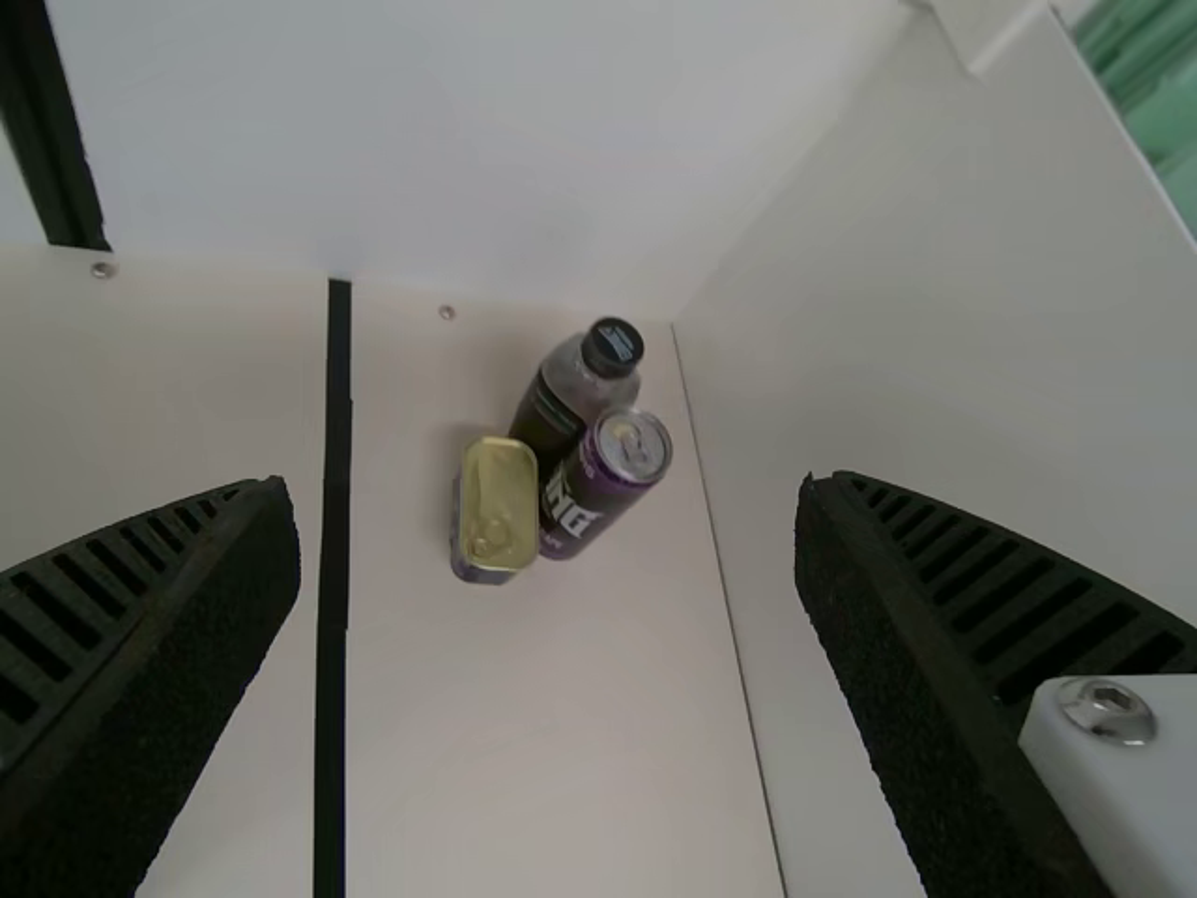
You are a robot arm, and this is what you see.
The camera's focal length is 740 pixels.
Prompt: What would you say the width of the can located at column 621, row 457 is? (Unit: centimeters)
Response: Somewhere near 5.1 cm.

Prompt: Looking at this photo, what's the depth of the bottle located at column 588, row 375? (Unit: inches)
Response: It's roughly 19.2 in from the lens.

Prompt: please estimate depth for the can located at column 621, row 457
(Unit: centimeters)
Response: 45.8 cm.

